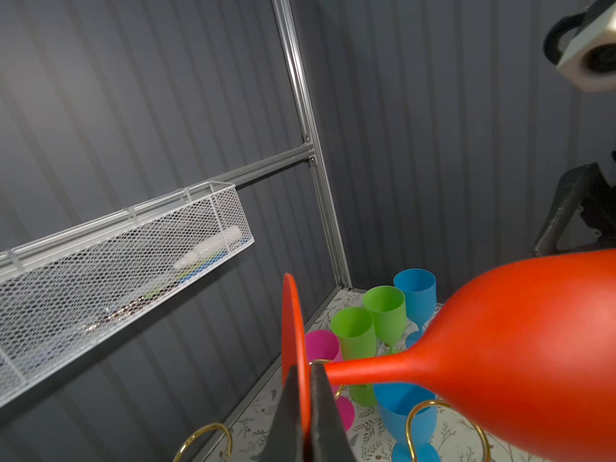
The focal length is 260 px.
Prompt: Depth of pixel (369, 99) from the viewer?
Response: Somewhere near 0.658 meters.

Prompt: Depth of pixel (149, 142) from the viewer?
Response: Somewhere near 0.457 meters.

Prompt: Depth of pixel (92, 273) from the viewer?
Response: Somewhere near 0.329 meters.

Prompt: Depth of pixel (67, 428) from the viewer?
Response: Somewhere near 0.380 meters.

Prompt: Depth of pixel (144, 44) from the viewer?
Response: Somewhere near 0.447 meters.

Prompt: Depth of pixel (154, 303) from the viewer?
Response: Somewhere near 0.351 meters.

